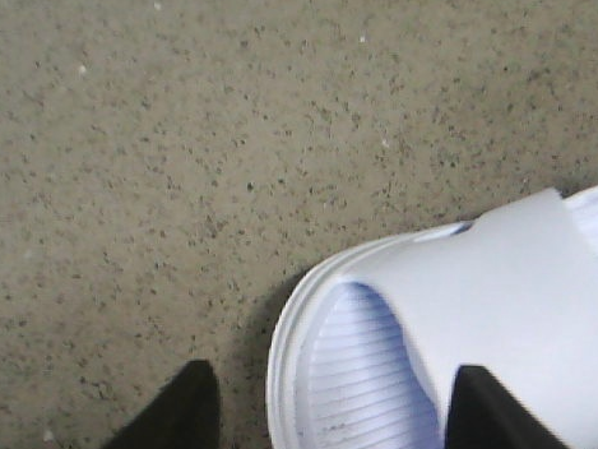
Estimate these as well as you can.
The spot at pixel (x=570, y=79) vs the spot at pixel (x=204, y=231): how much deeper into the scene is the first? I'd say 0.070 m.
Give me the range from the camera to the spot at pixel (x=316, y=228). That's 0.277 m.
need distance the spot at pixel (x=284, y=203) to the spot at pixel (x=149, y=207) I'd say 0.057 m.
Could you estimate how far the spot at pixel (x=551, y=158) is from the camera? It's 0.313 m away.
